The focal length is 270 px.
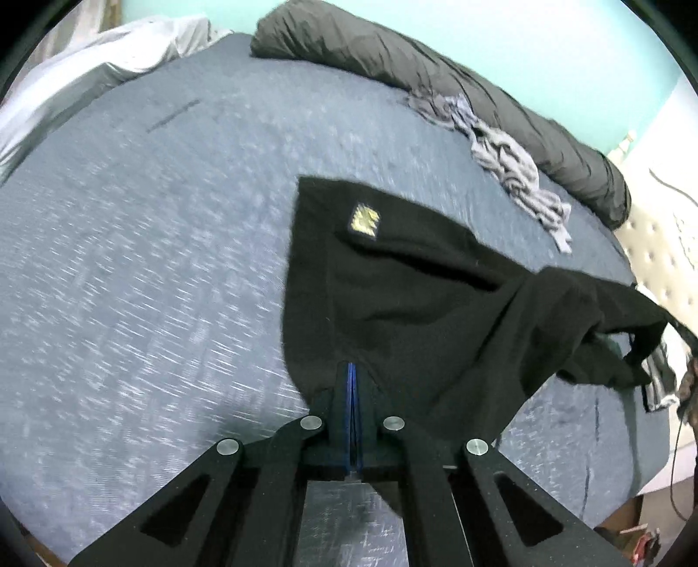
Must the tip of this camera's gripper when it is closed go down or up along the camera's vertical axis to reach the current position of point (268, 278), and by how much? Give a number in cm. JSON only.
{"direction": "up", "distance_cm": 5.1}

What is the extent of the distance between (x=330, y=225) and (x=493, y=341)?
0.627ft

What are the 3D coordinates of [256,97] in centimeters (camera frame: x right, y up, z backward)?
(-18.7, 39.8, -40.3)

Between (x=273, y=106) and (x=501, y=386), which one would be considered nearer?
(x=501, y=386)

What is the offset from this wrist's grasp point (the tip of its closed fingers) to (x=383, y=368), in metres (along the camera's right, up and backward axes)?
(0.026, -0.021, -0.074)

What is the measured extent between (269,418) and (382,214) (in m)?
0.21

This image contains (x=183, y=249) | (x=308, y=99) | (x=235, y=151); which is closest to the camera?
(x=183, y=249)

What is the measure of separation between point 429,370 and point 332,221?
159 mm

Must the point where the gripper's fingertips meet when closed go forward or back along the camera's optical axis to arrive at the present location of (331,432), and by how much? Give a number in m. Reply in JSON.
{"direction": "back", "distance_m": 0.054}

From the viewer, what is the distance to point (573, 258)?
52.0 centimetres

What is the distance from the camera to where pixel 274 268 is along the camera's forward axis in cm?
23.2

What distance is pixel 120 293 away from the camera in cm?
16.4

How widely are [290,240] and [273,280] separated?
0.04m

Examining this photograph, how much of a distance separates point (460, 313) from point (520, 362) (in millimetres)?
89

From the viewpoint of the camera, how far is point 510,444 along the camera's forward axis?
0.733 feet

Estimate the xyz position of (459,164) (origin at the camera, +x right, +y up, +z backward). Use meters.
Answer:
(0.238, 0.289, -0.500)

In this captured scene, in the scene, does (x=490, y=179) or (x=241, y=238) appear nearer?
(x=241, y=238)

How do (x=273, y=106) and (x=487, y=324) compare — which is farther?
(x=273, y=106)

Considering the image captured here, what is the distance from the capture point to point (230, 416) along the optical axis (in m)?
0.16

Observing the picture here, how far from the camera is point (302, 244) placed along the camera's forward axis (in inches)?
9.25

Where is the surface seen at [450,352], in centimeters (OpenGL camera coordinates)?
(8.8, -4.8, -22.1)

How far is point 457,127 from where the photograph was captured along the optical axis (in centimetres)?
63.8

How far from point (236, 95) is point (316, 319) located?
0.50 meters

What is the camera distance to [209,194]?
0.25 metres

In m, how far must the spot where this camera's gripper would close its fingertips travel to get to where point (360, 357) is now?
0.08

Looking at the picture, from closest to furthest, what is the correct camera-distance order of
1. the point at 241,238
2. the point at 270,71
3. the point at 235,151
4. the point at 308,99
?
the point at 241,238, the point at 235,151, the point at 308,99, the point at 270,71

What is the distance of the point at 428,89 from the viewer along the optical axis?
627mm
